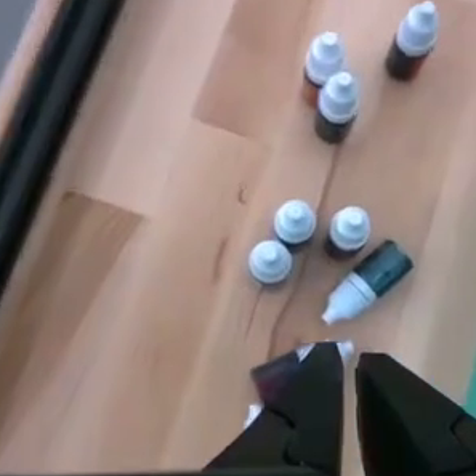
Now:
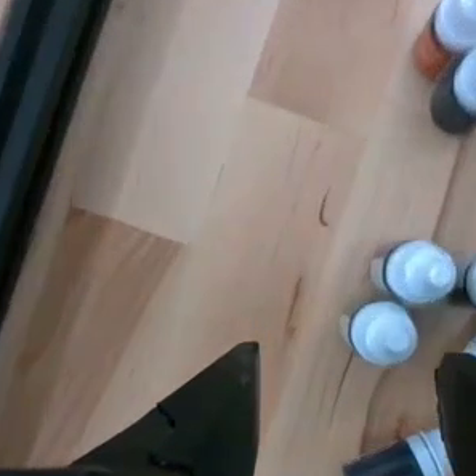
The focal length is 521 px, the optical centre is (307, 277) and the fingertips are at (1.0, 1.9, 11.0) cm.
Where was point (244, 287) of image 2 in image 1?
[185, 246]
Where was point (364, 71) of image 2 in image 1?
[269, 102]
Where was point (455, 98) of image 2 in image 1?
[321, 114]
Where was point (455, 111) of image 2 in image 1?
[325, 124]
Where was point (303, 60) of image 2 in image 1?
[229, 95]
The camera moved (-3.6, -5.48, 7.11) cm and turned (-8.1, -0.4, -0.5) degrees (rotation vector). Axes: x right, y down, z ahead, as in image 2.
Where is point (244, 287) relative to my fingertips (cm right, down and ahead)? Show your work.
Same point in image 1: (185, 246)
Lens distortion: small
With the camera's turn undone = (185, 246) rotated by (8.1, 0.4, 0.5) degrees = (187, 170)
Parallax in y = 170 − 287 = -117 px
Pixels from centre = 170 − 277 = -107 px
Depth = (focal length × move down − pixels from centre × move ahead) / parallax = (521 × (-5.48) − (-107) × 7.11) / (-117) = (-2855.08 − (-760.77)) / (-117) = -2094.31 / (-117) = 17.9 cm
Right of the camera = (x − centre x) × depth / focal length = (244 − 307) × 17.9 / 521 = -2.2 cm
Down from the camera = (y − centre y) × depth / focal length = (287 − 277) × 17.9 / 521 = 0.3 cm
Offset = (right, down, depth) − fingertips = (-2.2, 0.3, 17.9) − (1.0, 1.9, 11.0) = (-3.2, -1.6, 6.9) cm
Between the fingers? no
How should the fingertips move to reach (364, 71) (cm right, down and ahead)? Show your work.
Same point in image 1: (269, 102)
Lens distortion: small
With the camera's turn undone = (269, 102) rotated by (8.1, 0.4, 0.5) degrees = (272, 15)
Parallax in x = 272 − 364 = -92 px
Pixels from centre = 272 − 307 = -35 px
Depth = (focal length × move right − pixels from centre × move ahead) / parallax = (521 × (-3.6) − (-35) × 7.11) / (-92) = (-1875.6 − (-248.85)) / (-92) = -1626.75 / (-92) = 17.7 cm
Right of the camera = (x − centre x) × depth / focal length = (364 − 307) × 17.7 / 521 = 1.9 cm
Down from the camera = (y − centre y) × depth / focal length = (71 − 277) × 17.7 / 521 = -7.0 cm
Offset = (right, down, depth) − fingertips = (1.9, -7.0, 17.7) − (1.0, 1.9, 11.0) = (0.9, -8.9, 6.7) cm
Between the fingers? no
